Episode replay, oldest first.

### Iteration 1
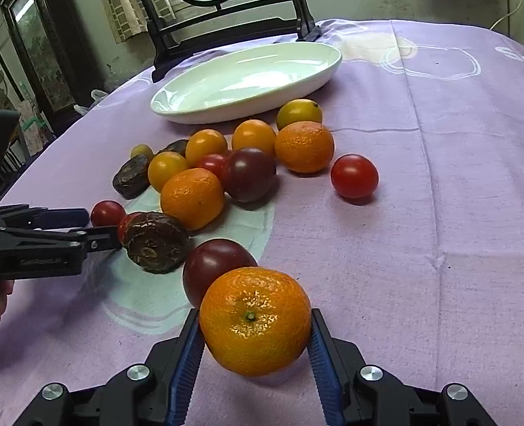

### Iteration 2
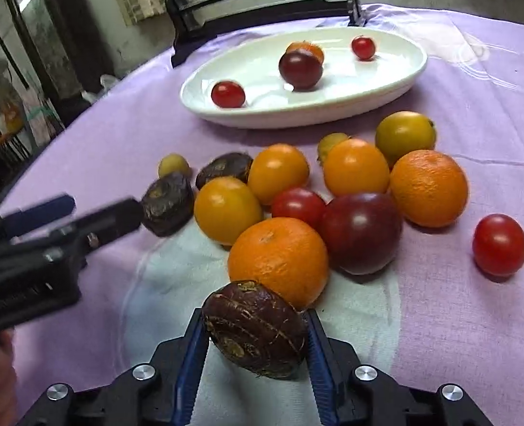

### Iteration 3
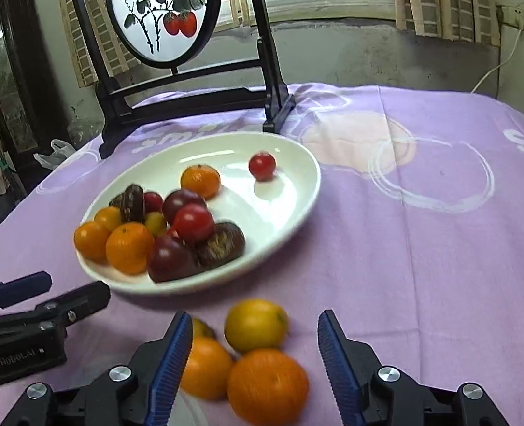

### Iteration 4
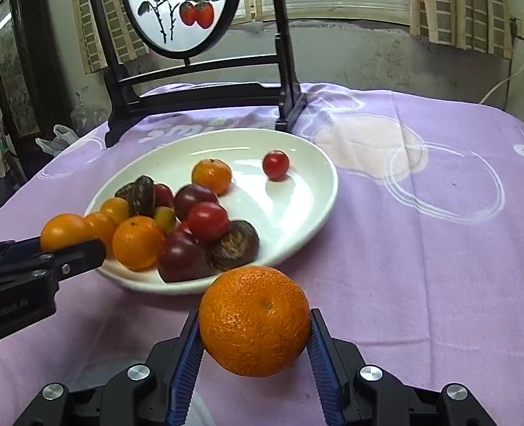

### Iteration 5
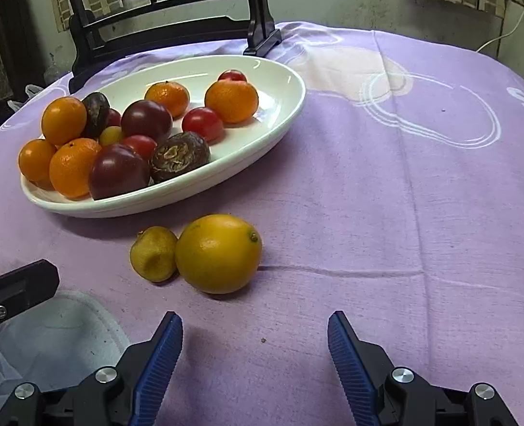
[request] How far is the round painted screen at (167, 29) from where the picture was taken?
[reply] 40.3 cm or so.
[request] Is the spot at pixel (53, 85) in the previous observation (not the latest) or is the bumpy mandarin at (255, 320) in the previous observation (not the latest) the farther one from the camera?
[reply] The spot at pixel (53, 85) in the previous observation (not the latest) is more distant.
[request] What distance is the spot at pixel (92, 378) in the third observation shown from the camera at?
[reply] 17.3 cm from the camera.
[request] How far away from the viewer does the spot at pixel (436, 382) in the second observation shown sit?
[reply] It's roughly 9.2 cm from the lens.
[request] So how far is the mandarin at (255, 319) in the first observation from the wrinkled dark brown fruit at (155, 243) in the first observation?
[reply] The distance is about 10.1 cm.
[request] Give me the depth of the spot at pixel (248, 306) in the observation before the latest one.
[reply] The camera is 10.0 cm from the spot at pixel (248, 306) in the observation before the latest one.
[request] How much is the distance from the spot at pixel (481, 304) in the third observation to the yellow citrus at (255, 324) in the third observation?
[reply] Roughly 16.1 cm.
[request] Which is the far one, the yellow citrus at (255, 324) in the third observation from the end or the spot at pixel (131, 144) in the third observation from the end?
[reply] I think the spot at pixel (131, 144) in the third observation from the end.
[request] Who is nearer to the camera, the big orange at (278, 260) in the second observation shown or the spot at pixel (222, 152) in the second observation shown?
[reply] The big orange at (278, 260) in the second observation shown, I think.
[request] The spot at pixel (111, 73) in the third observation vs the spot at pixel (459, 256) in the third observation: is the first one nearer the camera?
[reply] No.
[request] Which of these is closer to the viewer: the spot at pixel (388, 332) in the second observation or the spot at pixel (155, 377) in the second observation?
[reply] I'd say the spot at pixel (155, 377) in the second observation.
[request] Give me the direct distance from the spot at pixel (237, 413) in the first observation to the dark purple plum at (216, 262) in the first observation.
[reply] It comes to 7.2 cm.
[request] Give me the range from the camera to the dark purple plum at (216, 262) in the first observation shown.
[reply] 13.6 cm or so.
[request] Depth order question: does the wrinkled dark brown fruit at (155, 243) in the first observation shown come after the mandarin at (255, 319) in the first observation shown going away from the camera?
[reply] Yes.
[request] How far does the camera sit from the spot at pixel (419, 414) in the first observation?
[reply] About 5.6 cm.
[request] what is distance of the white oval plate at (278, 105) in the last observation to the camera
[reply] Roughly 24.3 cm from the viewpoint.
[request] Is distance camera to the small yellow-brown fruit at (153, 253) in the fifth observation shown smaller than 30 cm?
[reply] Yes.
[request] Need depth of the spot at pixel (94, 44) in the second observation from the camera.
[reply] I'd say 124.6 cm.
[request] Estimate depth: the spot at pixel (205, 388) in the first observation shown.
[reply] The spot at pixel (205, 388) in the first observation shown sits about 12.4 cm away.
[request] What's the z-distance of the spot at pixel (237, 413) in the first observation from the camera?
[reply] The camera is 11.1 cm from the spot at pixel (237, 413) in the first observation.
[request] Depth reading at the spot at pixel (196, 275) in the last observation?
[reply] The camera is 12.5 cm from the spot at pixel (196, 275) in the last observation.
